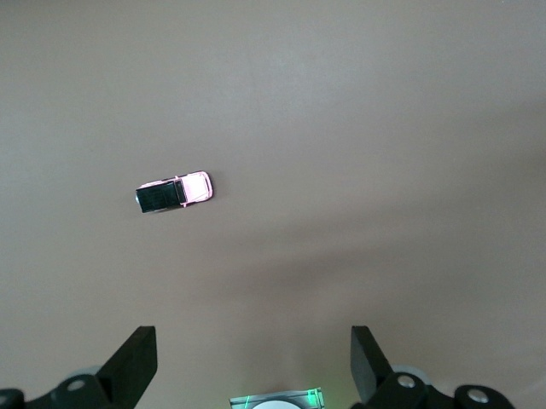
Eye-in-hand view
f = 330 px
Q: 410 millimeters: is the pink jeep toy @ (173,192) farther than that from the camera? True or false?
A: true
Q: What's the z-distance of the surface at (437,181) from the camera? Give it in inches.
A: approximately 22.9 inches
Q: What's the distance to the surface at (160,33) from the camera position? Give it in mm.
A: approximately 557 millimeters
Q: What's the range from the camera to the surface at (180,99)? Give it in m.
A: approximately 0.578 meters
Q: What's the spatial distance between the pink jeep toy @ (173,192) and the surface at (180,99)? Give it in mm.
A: approximately 164 millimeters
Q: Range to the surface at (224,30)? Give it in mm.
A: approximately 550 millimeters
